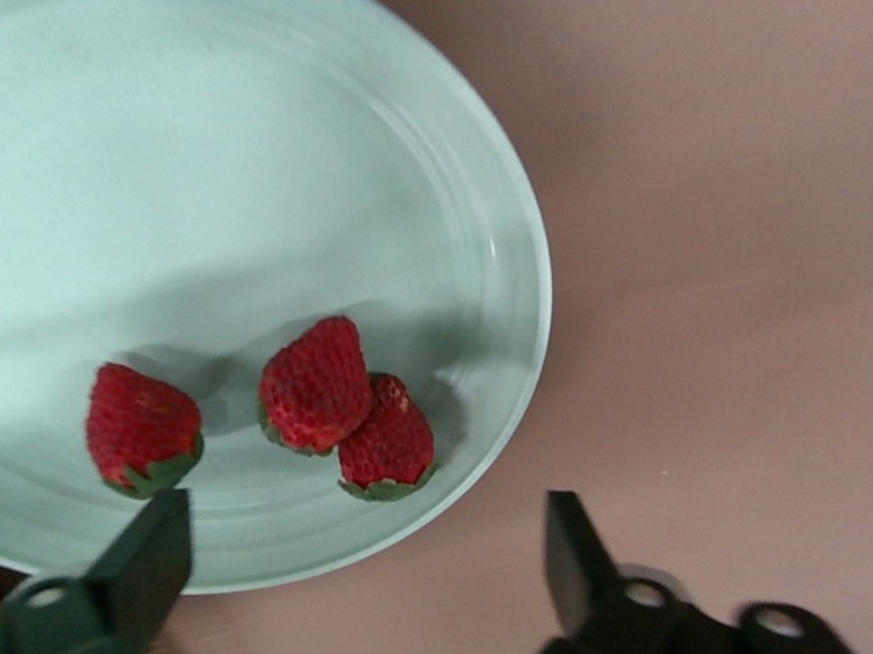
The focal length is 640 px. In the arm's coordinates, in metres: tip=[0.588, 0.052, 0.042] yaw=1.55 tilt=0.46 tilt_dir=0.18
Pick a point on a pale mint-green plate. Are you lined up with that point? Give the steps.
Pale mint-green plate: pixel (126, 113)
Where the gripper would land: (366, 447)
Offset right in the image ≈ -0.053 m
Offset up in the image ≈ 0.093 m
Image right, in the arm's axes = (cos(yaw), sin(yaw)) = (cos(1.55), sin(1.55)) = (0.021, 1.000)
Image up, in the arm's axes = (-sin(yaw), cos(yaw)) = (-1.000, 0.021)
Move = offset right × image right + offset up × image up = -0.053 × (0.021, 1.000) + 0.093 × (-1.000, 0.021) = (-0.094, -0.051) m
New position = tip + move = (0.588, 0.052) + (-0.094, -0.051) = (0.494, 0.001) m
Distance to move = √((-0.094)² + (-0.051)²) = 0.107 m
Lined up (within 0.02 m)? 0.107 ≥ 0.02, so no
